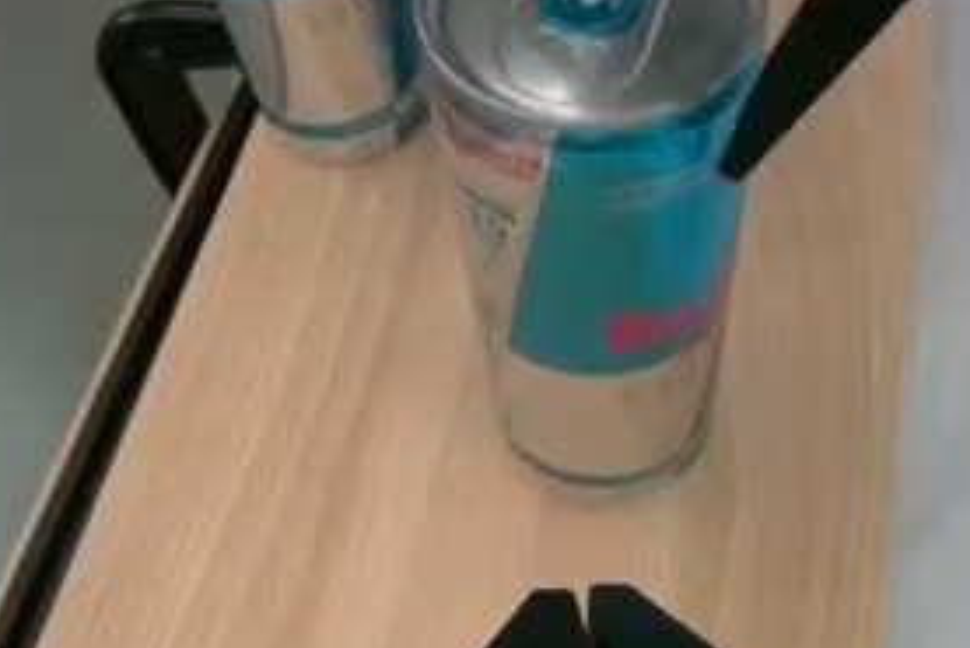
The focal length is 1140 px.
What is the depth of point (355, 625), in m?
0.264
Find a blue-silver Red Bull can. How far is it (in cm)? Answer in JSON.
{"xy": [590, 5], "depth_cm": 16.8}
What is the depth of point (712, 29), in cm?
16.3
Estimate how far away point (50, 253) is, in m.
1.512
